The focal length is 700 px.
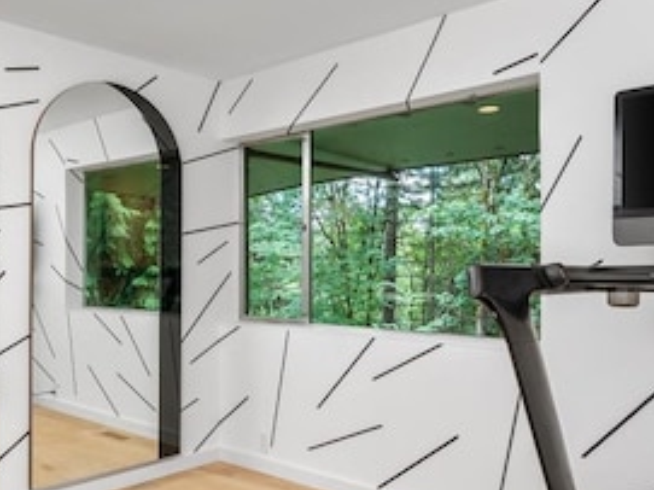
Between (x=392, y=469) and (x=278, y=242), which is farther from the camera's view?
(x=278, y=242)

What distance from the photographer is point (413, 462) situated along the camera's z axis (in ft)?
11.0

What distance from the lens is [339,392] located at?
146 inches

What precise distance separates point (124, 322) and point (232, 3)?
6.11 feet

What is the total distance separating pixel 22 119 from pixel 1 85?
179 mm

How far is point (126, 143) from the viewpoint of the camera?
3963 mm

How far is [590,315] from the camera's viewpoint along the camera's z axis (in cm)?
277

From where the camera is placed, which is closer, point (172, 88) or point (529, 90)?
point (529, 90)

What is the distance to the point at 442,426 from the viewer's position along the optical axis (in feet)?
10.7

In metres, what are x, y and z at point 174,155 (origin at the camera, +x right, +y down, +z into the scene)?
(-0.91, -0.53, 4.15)

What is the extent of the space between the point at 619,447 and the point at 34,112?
9.96 feet

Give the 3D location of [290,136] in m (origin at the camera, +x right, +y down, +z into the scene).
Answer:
(-0.22, -0.63, 4.13)

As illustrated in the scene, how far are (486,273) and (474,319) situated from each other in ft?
3.89

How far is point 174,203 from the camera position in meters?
4.15

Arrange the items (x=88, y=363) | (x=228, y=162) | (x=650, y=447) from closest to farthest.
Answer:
1. (x=650, y=447)
2. (x=88, y=363)
3. (x=228, y=162)

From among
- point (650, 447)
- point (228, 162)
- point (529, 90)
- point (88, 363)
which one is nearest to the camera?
point (650, 447)

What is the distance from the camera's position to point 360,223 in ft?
12.6

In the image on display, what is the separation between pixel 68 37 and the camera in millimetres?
3572

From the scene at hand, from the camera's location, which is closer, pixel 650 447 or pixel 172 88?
pixel 650 447

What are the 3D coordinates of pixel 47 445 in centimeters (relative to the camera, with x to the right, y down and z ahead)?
(-141, 101, 347)

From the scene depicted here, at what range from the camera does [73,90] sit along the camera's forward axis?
3612 millimetres

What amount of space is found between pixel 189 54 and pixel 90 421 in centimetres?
207

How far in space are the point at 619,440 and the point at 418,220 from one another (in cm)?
140
